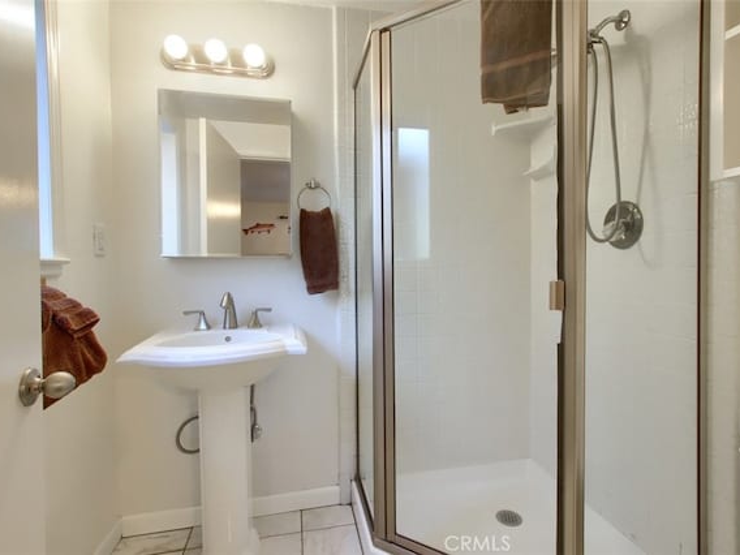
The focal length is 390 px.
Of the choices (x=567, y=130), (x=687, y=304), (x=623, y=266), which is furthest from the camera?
(x=623, y=266)

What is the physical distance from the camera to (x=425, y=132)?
169cm

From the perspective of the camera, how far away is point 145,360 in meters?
1.23

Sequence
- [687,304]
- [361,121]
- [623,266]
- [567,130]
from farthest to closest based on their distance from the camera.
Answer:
[361,121], [623,266], [687,304], [567,130]

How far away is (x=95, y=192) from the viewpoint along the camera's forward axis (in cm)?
149

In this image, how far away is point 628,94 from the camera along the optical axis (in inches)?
50.8

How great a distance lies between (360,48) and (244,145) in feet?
2.23

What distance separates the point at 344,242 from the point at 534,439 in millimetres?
1253

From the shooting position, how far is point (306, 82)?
1.74m

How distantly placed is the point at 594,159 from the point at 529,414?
1172mm

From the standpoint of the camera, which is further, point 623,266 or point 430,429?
point 430,429

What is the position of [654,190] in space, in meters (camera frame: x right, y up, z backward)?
(0.93, 0.28, -1.23)

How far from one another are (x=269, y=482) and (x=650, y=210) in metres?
1.86

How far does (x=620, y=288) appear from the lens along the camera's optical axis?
53.8 inches

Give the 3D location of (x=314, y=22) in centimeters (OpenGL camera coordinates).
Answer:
(-24, 113, -174)

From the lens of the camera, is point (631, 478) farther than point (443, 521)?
No

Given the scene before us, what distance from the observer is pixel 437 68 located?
164 centimetres

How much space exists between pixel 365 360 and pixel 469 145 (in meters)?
1.07

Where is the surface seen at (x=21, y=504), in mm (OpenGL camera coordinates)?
(-536, -351, -620)

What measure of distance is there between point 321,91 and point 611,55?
114 cm

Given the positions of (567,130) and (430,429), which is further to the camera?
(430,429)

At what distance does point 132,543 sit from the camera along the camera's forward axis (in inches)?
63.0

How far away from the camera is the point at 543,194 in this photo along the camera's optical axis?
1.51 m
